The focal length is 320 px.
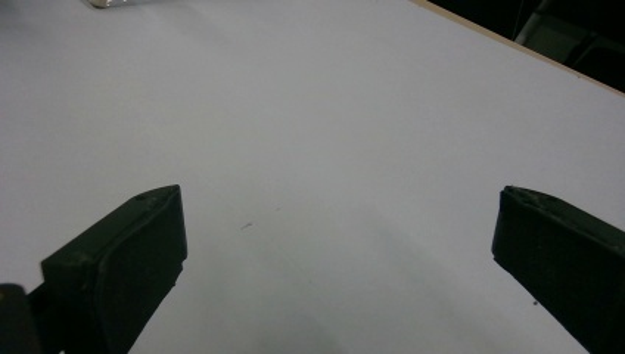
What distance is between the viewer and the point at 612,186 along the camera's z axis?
22.7cm

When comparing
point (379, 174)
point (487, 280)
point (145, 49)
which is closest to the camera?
point (487, 280)

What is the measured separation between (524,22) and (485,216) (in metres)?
1.649

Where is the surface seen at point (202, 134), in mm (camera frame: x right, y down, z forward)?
(-67, -26, 197)

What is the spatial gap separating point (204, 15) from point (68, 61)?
0.413 feet

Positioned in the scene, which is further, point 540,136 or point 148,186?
point 540,136

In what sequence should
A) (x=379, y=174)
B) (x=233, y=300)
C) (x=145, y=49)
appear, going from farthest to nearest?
(x=145, y=49) > (x=379, y=174) > (x=233, y=300)

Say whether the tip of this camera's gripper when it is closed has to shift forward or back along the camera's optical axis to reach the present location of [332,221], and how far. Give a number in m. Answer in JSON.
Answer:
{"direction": "forward", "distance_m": 0.058}

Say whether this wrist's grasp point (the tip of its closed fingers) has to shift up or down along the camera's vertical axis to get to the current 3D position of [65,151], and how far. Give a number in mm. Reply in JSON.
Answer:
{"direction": "up", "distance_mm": 20}

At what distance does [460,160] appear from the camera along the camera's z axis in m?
0.220

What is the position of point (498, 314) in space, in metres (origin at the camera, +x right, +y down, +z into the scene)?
(0.088, 0.065, 0.150)

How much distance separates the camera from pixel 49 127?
18.2 cm

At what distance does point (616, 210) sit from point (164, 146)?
0.293 metres

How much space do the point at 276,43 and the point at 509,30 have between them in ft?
5.340

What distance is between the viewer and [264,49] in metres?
0.276

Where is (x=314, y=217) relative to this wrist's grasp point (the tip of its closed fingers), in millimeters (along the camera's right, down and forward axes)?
(-7, 15, 58)

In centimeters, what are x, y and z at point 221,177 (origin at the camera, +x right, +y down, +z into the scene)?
(-5.0, 0.1, 17.7)

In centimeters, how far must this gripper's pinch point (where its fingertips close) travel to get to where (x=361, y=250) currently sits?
6.0

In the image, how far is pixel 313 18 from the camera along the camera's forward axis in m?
0.335

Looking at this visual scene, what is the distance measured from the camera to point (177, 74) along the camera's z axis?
9.19 inches

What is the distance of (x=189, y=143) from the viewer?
0.191 metres

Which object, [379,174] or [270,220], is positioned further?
[379,174]

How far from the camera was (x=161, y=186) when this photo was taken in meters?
0.168

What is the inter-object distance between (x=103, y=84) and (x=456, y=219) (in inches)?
9.47

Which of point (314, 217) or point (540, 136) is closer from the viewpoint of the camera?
point (314, 217)

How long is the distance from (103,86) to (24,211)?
3.98 inches

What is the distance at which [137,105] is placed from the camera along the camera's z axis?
205 millimetres
